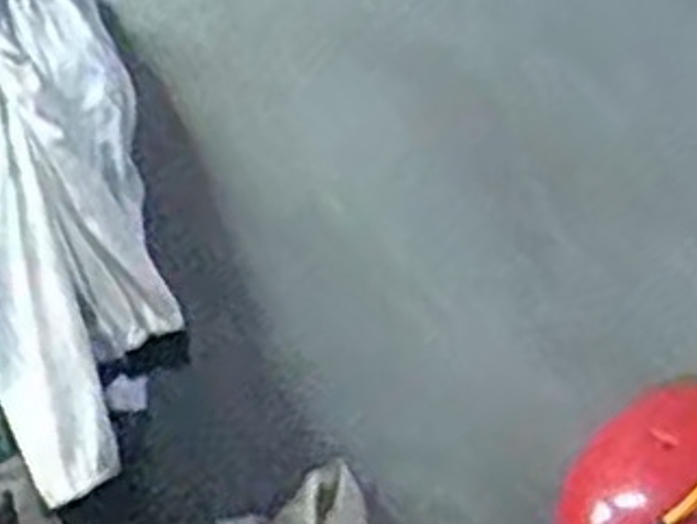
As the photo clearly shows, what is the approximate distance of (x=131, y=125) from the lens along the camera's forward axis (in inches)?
57.35

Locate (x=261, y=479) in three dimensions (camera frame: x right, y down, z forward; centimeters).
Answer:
(-10.2, 25.4, 158.5)

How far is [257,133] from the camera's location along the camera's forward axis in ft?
4.993

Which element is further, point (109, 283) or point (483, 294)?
point (483, 294)

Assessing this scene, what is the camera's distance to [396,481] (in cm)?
156.8

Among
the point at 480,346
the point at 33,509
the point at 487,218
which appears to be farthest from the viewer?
the point at 480,346

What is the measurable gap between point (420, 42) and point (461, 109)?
0.281 feet

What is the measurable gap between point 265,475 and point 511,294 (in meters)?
0.359

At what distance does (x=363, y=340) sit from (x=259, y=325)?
0.179m

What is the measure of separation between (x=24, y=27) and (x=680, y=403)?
758 millimetres

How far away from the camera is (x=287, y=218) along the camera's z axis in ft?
5.106

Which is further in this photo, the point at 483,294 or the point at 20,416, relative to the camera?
the point at 483,294

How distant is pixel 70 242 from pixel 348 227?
1.113 ft

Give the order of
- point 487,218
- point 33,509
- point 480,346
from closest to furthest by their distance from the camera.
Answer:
point 33,509, point 487,218, point 480,346

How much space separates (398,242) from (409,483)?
0.278 meters

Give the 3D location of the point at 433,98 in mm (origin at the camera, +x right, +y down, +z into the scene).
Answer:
(89, -173, 1430)

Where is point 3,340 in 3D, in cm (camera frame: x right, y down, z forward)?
(-36.7, 8.4, 141.4)

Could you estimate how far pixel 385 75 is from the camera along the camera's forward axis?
1.437m

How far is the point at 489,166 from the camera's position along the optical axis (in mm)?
1465

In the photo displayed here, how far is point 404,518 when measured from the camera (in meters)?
1.599

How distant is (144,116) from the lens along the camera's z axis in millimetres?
1486

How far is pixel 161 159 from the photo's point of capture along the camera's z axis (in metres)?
1.484
